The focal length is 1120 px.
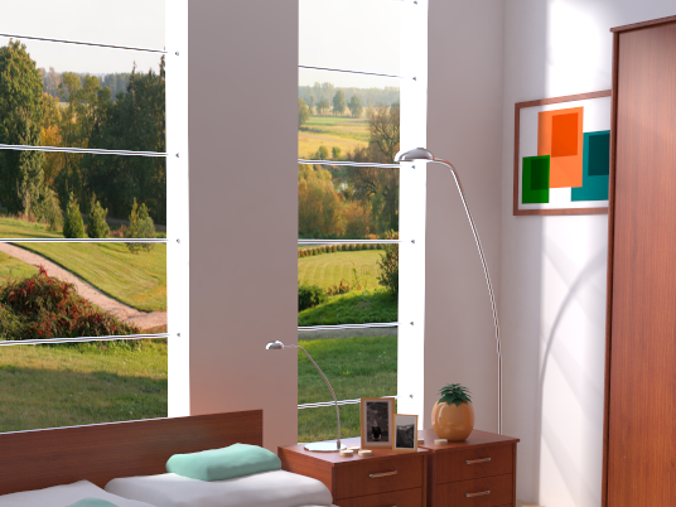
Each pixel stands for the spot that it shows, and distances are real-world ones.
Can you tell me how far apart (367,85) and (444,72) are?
6.02 feet

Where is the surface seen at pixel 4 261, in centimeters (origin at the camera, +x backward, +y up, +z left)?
(-606, -5, 182)

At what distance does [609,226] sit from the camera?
4.19 m

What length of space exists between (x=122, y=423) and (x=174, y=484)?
1.29 feet

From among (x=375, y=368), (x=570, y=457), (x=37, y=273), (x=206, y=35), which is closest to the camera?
(x=206, y=35)

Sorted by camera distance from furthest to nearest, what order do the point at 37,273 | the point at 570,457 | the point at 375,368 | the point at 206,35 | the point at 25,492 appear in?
1. the point at 375,368
2. the point at 37,273
3. the point at 570,457
4. the point at 206,35
5. the point at 25,492

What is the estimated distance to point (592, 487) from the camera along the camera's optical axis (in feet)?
15.9

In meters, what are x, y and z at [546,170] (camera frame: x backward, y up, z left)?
(-5.08, 0.37, -0.93)

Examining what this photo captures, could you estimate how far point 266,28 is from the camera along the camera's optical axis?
457cm

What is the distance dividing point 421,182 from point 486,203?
0.38 m

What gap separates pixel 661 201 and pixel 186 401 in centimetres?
195

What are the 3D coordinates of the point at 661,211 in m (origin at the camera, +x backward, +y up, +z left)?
(-4.00, 0.15, -1.14)

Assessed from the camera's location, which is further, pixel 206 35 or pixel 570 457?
pixel 570 457

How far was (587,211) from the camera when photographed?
4872 mm

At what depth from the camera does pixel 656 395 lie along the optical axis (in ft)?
13.2

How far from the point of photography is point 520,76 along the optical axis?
17.2 feet

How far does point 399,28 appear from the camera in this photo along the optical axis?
6951mm

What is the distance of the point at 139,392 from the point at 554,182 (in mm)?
2782

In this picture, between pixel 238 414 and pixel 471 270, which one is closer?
pixel 238 414

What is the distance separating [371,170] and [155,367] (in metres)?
1.78

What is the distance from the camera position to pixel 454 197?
16.9 feet

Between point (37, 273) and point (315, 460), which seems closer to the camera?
point (315, 460)

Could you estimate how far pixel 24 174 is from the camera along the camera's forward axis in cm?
612
